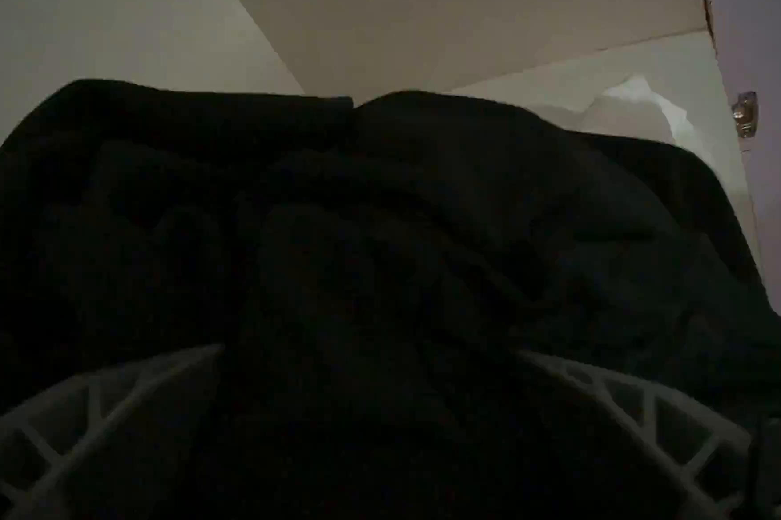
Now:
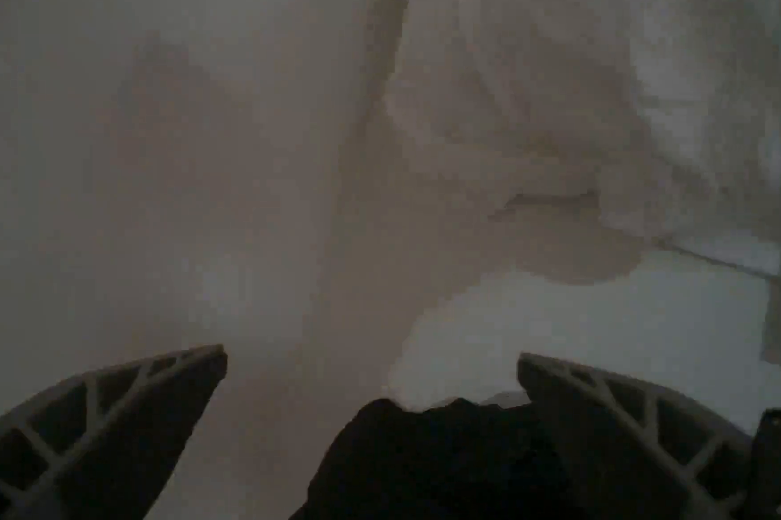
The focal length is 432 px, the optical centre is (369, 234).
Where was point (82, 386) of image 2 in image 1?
on the gripper
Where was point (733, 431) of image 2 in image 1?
on the gripper
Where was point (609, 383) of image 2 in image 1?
on the gripper
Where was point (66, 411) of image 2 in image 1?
on the gripper
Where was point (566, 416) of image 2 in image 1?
on the gripper
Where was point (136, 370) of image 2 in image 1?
on the gripper
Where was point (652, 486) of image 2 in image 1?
on the gripper
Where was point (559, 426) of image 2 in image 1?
on the gripper
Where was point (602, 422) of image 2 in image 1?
on the gripper
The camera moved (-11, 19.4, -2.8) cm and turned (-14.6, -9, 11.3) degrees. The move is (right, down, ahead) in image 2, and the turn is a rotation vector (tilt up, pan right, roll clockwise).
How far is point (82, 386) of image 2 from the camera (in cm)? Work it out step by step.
Same point in image 1: it moves with the camera, so can't triangulate
Depth by eye ≈ 7.6 cm
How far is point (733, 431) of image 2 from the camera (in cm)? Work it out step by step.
Same point in image 1: it moves with the camera, so can't triangulate
Depth by eye ≈ 6.2 cm
